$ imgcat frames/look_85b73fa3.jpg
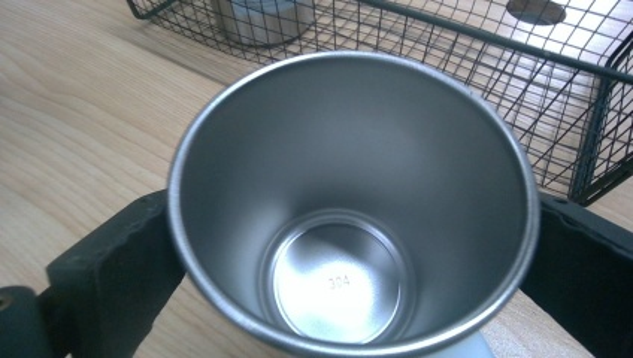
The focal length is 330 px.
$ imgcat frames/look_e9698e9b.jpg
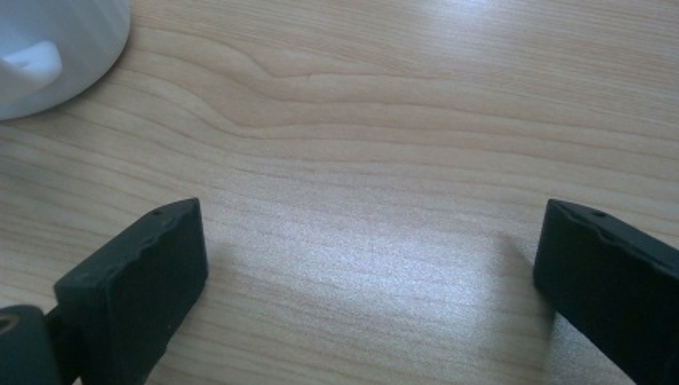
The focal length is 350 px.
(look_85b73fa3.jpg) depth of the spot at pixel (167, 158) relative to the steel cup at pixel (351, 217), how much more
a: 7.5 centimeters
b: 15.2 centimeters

a

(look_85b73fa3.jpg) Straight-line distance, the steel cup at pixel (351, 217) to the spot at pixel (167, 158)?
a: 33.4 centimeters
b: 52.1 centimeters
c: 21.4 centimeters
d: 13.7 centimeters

d

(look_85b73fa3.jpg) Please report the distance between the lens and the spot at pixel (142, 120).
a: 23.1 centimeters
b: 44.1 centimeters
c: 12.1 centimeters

a

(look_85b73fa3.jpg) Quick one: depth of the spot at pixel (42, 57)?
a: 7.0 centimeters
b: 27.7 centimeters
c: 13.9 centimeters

b

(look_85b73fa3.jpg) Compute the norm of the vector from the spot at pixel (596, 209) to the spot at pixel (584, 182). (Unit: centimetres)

1.6 centimeters

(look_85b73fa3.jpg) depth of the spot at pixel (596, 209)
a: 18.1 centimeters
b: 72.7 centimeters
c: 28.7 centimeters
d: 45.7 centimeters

a

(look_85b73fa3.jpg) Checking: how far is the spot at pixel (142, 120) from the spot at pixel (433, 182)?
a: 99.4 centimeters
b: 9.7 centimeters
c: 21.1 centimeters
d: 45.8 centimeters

c

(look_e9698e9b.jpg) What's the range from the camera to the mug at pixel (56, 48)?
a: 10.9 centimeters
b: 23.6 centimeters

a

